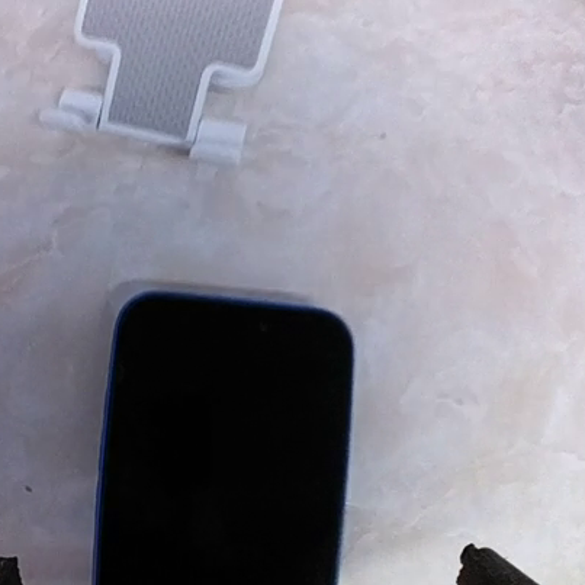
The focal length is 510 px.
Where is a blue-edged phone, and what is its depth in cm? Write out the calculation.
Location: (222, 494)
Endpoints: (98, 481), (344, 498)
Apparent size = √((344 − 98)² + (498 − 481)²) = 247 px
True size ≈ 7.1 cm
Depth = focal length × true size / apparent size = 510 × 7.1 / 247 = 14.7 cm
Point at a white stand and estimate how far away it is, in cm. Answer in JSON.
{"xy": [179, 60], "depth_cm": 15.0}
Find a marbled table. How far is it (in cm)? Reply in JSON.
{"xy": [497, 276], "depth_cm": 17.7}
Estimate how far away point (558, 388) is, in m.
0.171
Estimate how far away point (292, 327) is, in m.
0.151
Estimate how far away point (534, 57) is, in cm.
21.2
